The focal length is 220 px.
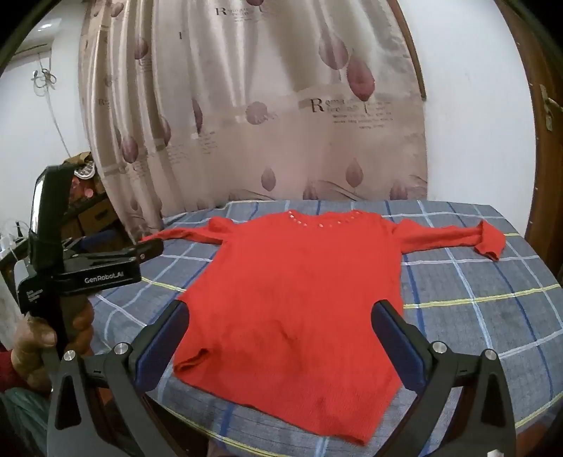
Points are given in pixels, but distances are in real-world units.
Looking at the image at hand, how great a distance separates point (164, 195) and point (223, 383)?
86.4 cm

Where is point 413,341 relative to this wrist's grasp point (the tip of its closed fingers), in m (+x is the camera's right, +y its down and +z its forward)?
(0.049, 0.003, -0.065)

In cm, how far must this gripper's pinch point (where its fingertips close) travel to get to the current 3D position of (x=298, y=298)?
19.2

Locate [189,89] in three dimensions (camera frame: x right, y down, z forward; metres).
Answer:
(-0.318, -0.518, 0.578)

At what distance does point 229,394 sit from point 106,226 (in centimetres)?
119.5

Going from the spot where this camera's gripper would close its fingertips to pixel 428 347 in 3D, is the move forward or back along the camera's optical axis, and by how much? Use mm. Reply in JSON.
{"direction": "back", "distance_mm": 70}

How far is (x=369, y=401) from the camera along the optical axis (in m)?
0.16

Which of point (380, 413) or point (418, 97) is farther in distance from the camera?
point (418, 97)

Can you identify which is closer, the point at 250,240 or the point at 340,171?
the point at 250,240

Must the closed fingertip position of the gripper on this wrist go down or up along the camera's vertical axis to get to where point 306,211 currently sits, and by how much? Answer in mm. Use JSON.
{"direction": "up", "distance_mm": 116}

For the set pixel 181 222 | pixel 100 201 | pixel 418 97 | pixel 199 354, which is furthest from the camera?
pixel 100 201

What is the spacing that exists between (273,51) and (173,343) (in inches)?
27.69

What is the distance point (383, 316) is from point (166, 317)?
97mm

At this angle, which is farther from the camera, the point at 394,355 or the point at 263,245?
the point at 263,245

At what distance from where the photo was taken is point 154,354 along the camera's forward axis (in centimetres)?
6.4

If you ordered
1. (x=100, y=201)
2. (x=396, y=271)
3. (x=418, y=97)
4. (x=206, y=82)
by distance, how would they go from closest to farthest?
(x=396, y=271) → (x=418, y=97) → (x=206, y=82) → (x=100, y=201)

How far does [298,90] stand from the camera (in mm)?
510

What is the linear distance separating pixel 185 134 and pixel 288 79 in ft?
1.36

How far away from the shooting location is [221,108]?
1.988 feet

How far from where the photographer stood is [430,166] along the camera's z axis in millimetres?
501

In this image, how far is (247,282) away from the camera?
372 mm

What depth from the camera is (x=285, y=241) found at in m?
0.48

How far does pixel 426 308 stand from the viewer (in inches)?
9.79

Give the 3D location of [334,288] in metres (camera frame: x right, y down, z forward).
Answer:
(0.082, 0.076, 0.320)

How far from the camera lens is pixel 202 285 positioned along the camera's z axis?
0.38 metres

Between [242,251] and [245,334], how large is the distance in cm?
23.4

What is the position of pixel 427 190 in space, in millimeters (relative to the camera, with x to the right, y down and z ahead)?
(443, -146, 536)
